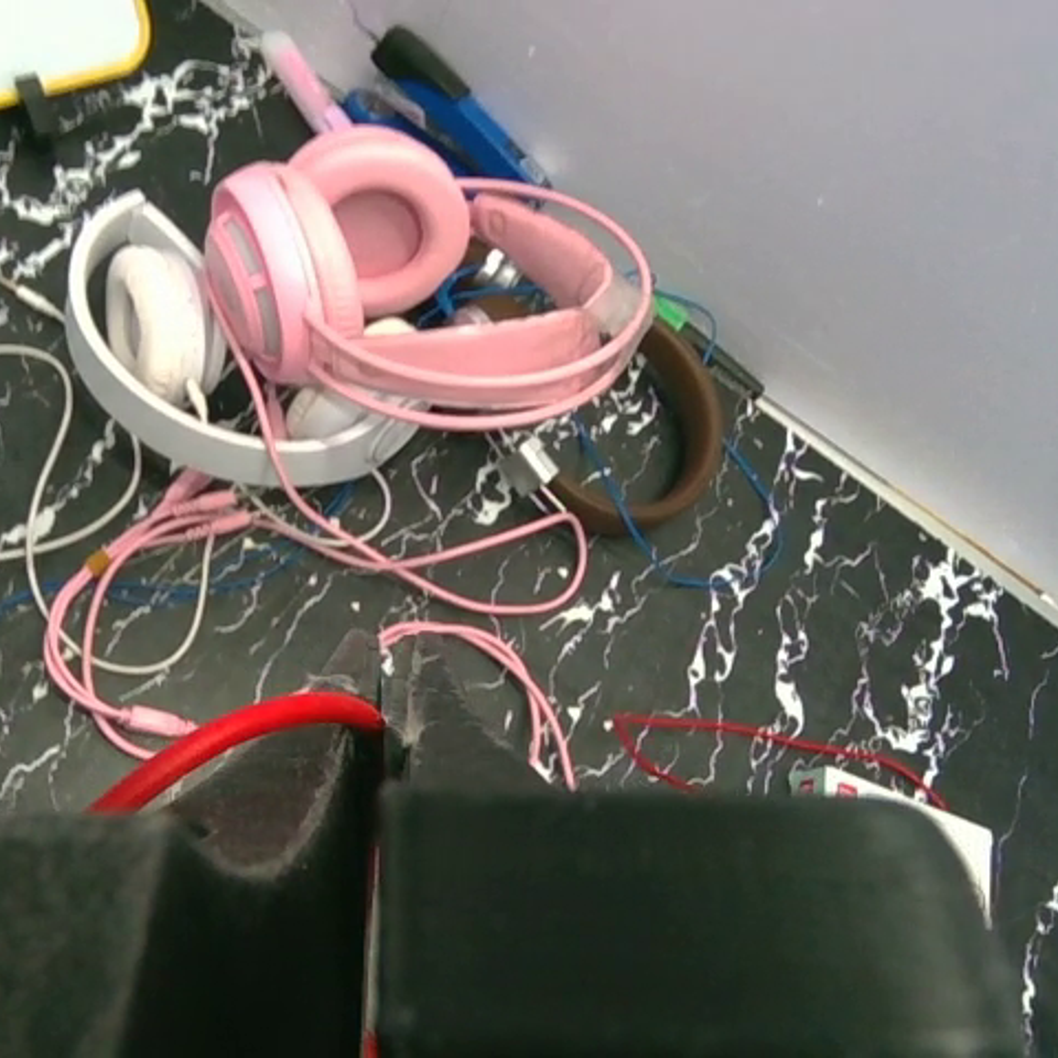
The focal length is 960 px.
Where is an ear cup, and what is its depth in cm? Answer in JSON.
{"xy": [382, 181], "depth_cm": 48.7}
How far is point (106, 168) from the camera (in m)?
0.573
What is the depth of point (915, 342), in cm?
58.8
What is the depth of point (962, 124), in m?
0.487
